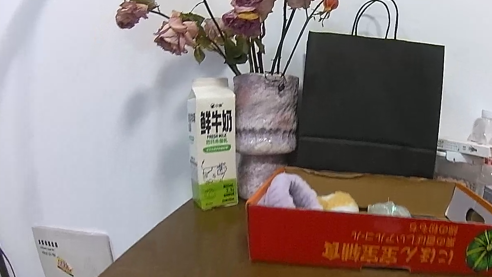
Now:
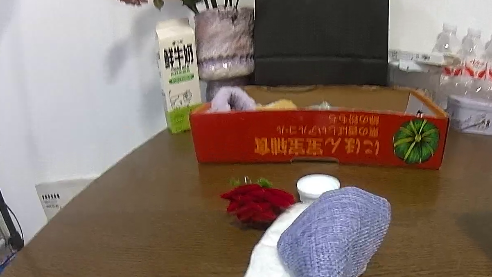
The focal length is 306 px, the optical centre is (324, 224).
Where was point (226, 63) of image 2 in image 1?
[268, 137]
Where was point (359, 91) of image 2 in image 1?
[406, 182]
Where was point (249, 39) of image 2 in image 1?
[293, 113]
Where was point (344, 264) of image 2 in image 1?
out of view
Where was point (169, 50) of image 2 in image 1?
[206, 114]
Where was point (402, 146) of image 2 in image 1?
[473, 256]
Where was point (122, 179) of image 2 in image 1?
[155, 267]
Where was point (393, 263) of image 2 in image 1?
out of view
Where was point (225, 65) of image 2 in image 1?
[267, 140]
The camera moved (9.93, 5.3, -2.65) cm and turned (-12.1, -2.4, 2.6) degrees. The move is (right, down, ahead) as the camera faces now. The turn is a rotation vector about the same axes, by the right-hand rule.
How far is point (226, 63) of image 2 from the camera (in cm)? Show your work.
Match in image 1: (268, 137)
Lens distortion: too large to triangulate
Depth by eye ≈ 50.4 cm
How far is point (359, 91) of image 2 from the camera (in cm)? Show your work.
Match in image 1: (406, 182)
Lens distortion: too large to triangulate
Depth by eye ≈ 52.4 cm
